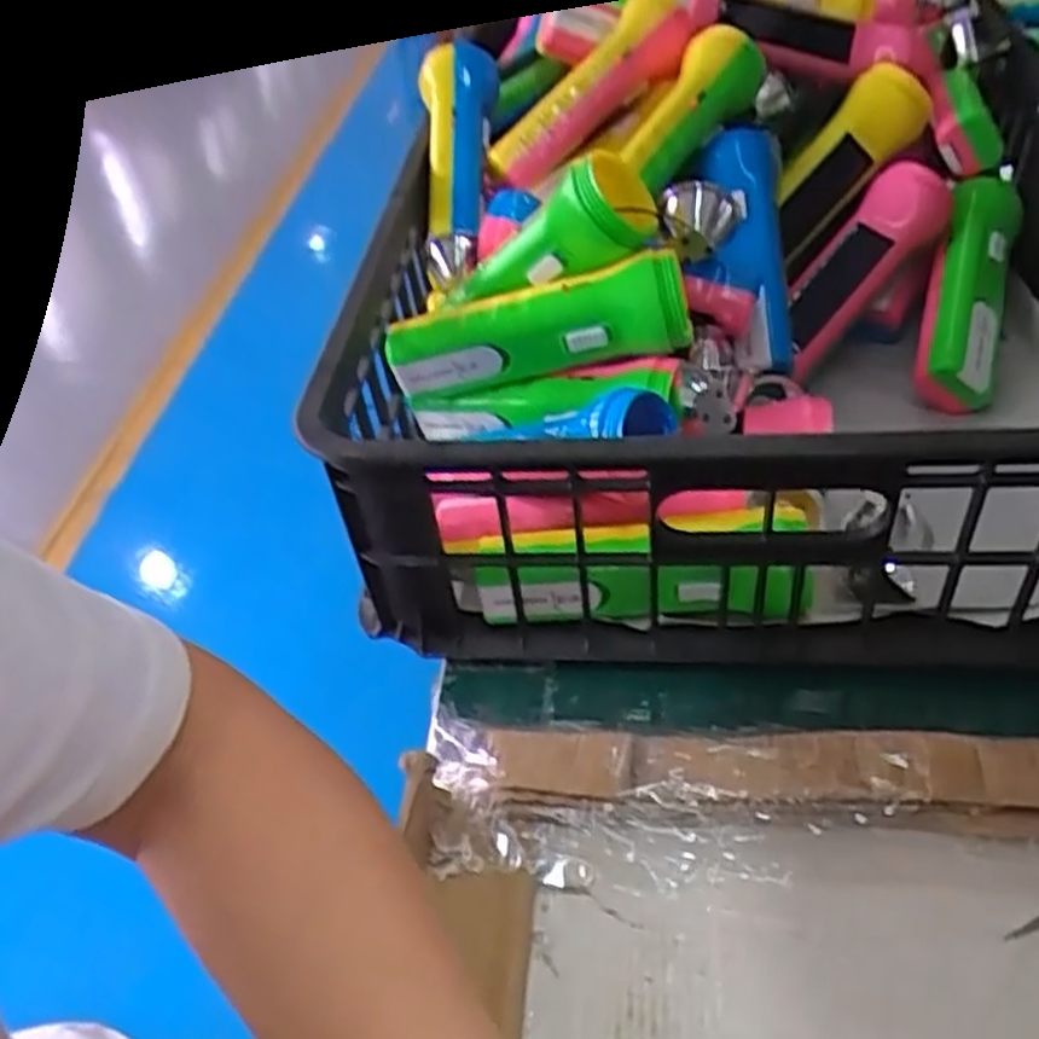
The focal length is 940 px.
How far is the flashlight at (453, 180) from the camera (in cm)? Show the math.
Edges: (457, 40), (457, 279)
Physical size ≈ 14.8 cm
Apparent size = 279 - 40 = 239 px
Depth = focal length × physical size / apparent size = 940 × 14.8 / 239 = 58.2 cm
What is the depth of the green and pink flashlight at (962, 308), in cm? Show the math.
Edges: (987, 174), (948, 412)
Physical size ≈ 14.4 cm
Apparent size = √((987 - 948)² + (412 - 174)²) = 241 px
Depth = focal length × physical size / apparent size = 940 × 14.4 / 241 = 56.2 cm
